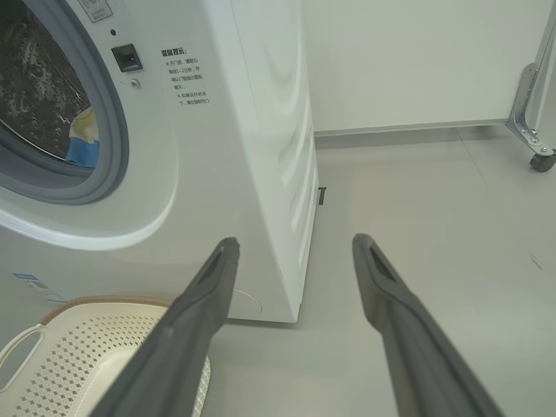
From this vantage point, how far off is point (x=395, y=161)? [centimeters] Roughly is fine. Answer: Roughly 88 cm
From this vantage point, how far off is point (x=524, y=223)? [centimeters] Roughly is fine. Answer: Roughly 60 cm
From this vantage point, how far off is point (x=248, y=80)? [centimeters] Roughly is fine. Answer: Roughly 28 cm
From this vantage point, how far off is point (x=23, y=258)? [centimeters] Roughly is fine. Answer: Roughly 54 cm
From this vantage point, how far off is point (x=464, y=154)? [centimeters] Roughly is fine. Answer: Roughly 83 cm
From this vantage point, how far off is point (x=31, y=266)? [centimeters] Roughly is fine. Answer: Roughly 55 cm
What is the distance between the camera and point (x=180, y=244)? [centimeters] Roughly is fine. Answer: Roughly 41 cm
